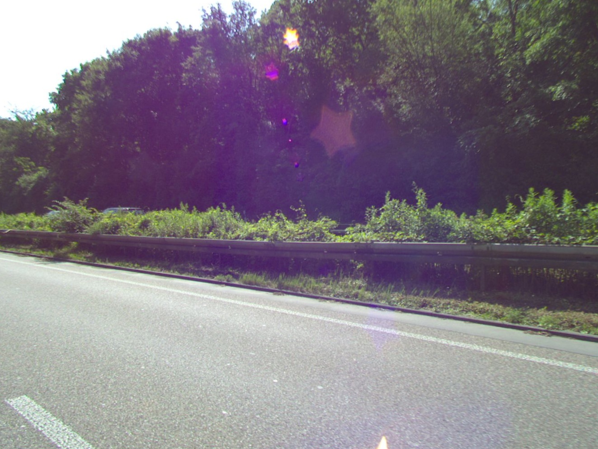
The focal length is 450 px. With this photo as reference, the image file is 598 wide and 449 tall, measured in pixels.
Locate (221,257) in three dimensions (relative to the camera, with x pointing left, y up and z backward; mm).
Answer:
(1907, -781, -11151)

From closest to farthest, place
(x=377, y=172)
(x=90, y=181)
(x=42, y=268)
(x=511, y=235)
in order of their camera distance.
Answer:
(x=511, y=235) → (x=42, y=268) → (x=377, y=172) → (x=90, y=181)

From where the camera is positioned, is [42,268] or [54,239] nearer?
[42,268]

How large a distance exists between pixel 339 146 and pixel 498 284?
24.0 metres

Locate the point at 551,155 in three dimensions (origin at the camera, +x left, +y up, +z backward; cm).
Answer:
(-1176, 310, -2078)

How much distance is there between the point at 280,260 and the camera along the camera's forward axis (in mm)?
9415

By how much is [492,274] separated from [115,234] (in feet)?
38.0

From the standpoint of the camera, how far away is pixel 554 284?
650 cm

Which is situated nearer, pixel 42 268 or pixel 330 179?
pixel 42 268

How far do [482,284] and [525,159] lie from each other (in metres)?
18.6

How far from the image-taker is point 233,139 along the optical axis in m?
35.1

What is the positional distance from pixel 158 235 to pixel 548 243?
9.56 metres

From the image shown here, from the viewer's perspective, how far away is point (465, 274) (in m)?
7.20

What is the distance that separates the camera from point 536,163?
2109cm

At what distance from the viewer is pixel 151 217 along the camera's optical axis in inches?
551

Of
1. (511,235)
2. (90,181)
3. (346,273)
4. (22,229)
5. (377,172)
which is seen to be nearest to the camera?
(511,235)

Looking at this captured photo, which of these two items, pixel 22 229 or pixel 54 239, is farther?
pixel 22 229

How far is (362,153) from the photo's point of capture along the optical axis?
2676 cm

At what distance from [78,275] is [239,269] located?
4.15 m

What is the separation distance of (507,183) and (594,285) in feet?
57.4

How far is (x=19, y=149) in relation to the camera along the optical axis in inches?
3093

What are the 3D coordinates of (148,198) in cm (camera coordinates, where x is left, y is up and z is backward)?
(1475, 252, -4451)

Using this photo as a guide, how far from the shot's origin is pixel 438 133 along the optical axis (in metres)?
25.1
